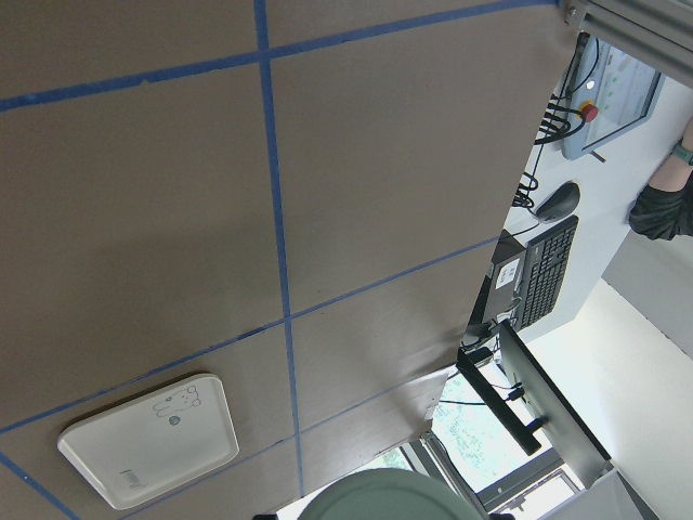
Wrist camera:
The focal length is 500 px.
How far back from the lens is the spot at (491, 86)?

0.603 meters

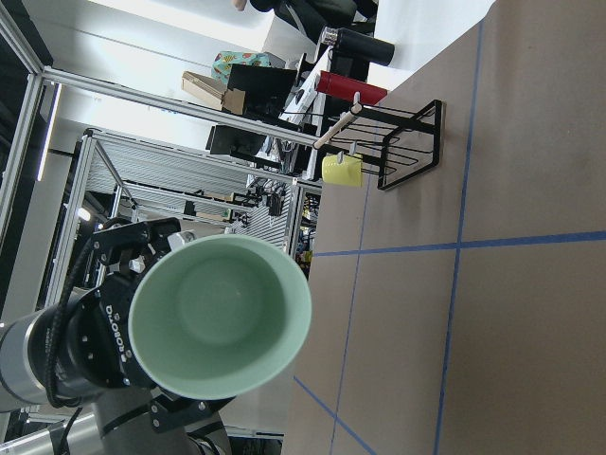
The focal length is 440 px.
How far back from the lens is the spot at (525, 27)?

0.645 meters

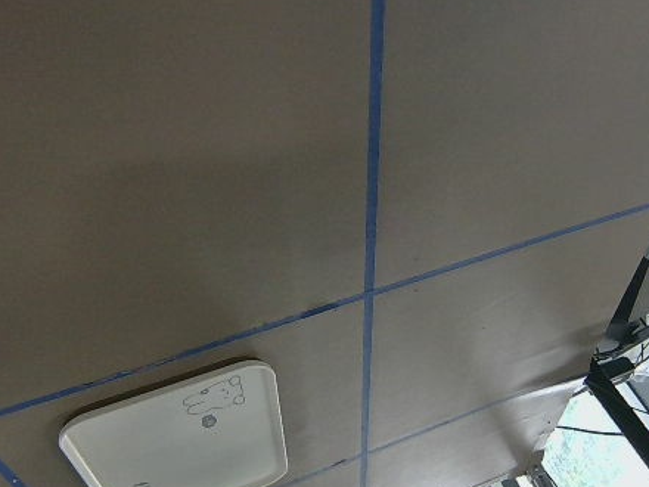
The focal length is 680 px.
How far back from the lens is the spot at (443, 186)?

0.631 meters

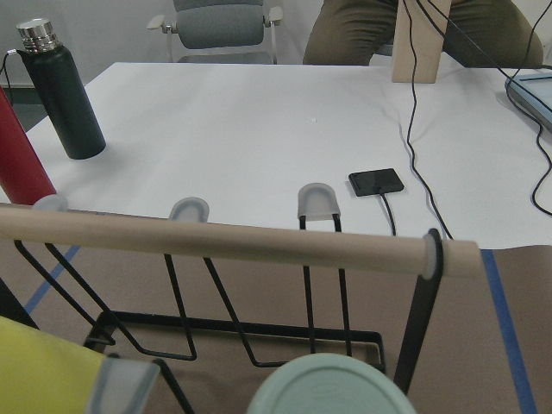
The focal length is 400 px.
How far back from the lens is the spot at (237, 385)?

0.290 meters

